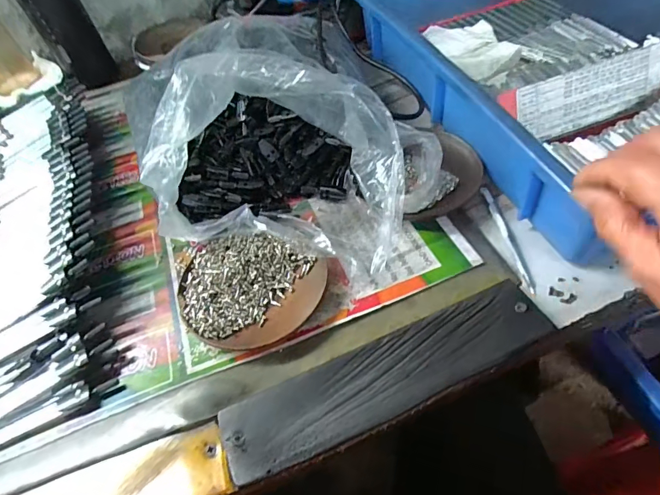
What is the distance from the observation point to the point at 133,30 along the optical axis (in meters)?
0.576

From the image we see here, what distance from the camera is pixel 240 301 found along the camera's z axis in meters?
0.316

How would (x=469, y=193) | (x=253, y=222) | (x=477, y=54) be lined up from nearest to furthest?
(x=253, y=222) → (x=469, y=193) → (x=477, y=54)

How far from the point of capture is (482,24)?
1.716ft

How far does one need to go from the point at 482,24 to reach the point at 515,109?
238mm

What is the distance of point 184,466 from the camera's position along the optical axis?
0.857 feet

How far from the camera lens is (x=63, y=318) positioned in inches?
12.15

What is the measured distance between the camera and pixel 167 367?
0.302 metres

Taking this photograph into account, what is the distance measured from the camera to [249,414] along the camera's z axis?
269 millimetres

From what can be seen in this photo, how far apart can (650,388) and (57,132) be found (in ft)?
1.918

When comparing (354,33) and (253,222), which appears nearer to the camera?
(253,222)

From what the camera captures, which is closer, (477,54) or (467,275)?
(467,275)

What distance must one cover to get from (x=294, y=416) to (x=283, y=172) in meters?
0.227

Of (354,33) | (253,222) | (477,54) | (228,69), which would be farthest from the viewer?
(354,33)

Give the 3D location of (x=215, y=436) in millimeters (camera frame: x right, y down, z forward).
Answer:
(-74, 122, 270)

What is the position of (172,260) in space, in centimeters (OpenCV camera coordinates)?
(-13.8, 1.1, 36.8)

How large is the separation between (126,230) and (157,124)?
13.6 centimetres

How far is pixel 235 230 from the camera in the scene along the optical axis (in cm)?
34.5

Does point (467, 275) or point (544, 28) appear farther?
point (544, 28)

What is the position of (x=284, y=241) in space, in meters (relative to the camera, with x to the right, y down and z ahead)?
(-0.037, -0.005, 0.337)

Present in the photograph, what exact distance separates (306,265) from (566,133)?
260mm

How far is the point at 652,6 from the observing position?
0.472m

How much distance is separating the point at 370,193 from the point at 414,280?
0.258 feet
